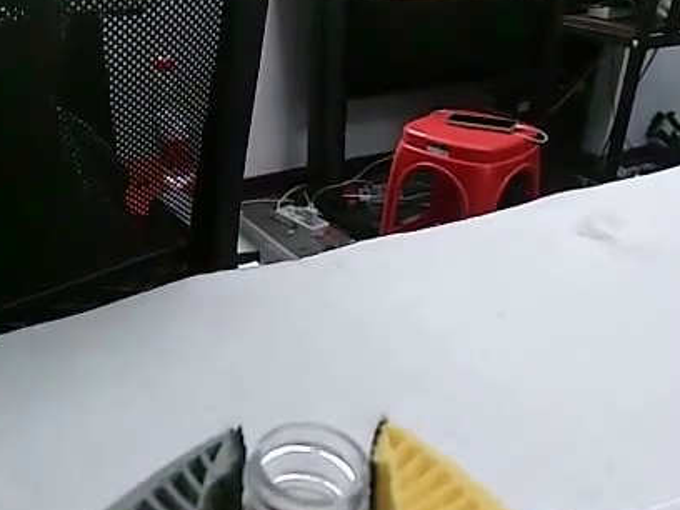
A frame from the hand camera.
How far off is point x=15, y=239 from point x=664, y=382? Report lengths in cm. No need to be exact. 35
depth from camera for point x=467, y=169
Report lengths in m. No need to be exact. 1.62
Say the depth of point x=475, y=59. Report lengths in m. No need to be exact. 2.23
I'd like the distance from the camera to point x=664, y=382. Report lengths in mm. 331
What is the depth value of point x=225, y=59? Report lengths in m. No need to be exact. 0.46
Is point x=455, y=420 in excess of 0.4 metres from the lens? no
